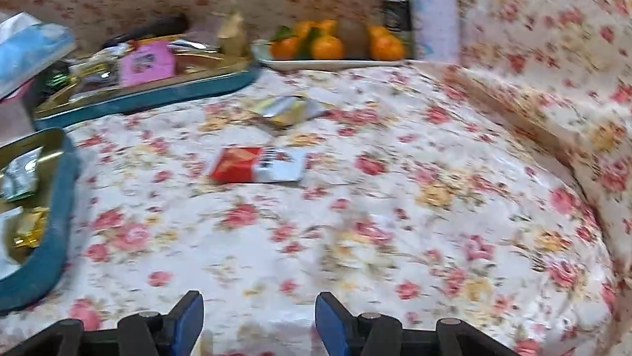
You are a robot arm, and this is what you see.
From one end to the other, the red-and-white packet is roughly 7.2 cm.
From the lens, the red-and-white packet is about 27.8 cm away.
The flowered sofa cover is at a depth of 24.2 cm.
